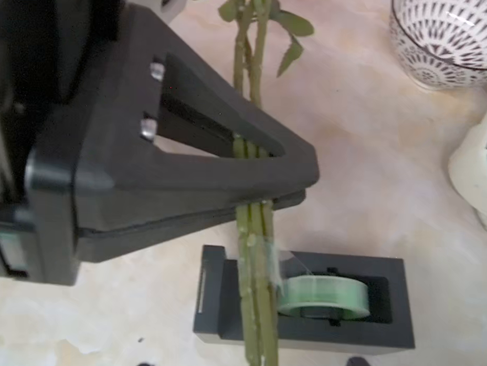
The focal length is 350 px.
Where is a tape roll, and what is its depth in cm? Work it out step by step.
Position in the image: (314, 296)
Edges: (323, 317), (325, 275)
Apparent size = sqrt((325 - 323)^2 + (317 - 275)^2) = 42 px
Real size: about 2.2 cm
Distance from the camera = focal length * real size / apparent size = 350 * 2.2 / 42 = 18.3 cm
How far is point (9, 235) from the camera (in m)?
0.089
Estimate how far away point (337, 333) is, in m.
0.182
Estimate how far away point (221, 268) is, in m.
0.193
